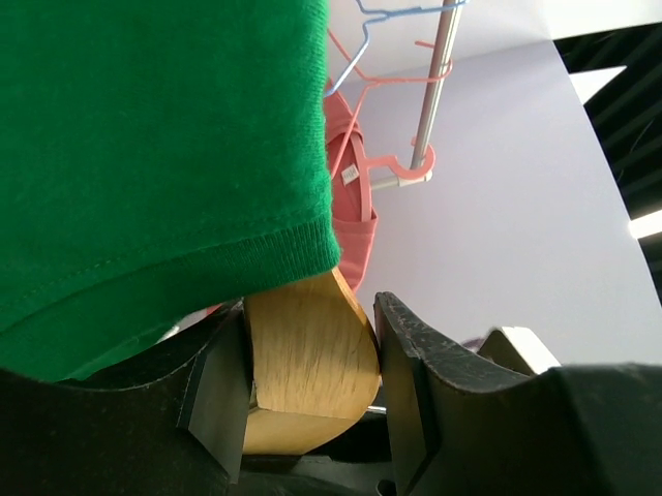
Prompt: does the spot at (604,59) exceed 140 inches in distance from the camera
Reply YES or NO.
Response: NO

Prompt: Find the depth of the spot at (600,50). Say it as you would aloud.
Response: Eighty-eight inches

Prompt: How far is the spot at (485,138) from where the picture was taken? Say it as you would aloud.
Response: Thirty-four inches

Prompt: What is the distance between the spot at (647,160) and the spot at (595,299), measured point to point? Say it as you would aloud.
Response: Seventy-nine inches

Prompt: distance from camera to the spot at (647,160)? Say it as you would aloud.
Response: Eighty-eight inches

